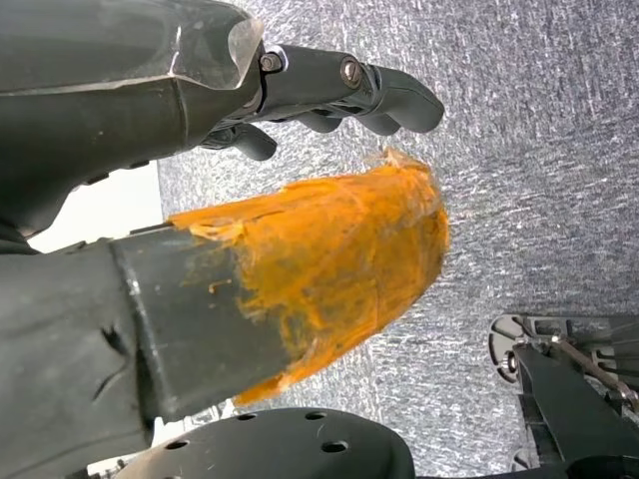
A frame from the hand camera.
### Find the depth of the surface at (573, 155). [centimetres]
57.5

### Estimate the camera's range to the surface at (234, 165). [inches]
47.2

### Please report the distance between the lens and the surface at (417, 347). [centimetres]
78.2

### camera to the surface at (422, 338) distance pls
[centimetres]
77.4

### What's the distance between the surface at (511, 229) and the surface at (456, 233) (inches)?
3.6

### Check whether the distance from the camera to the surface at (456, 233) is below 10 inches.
no

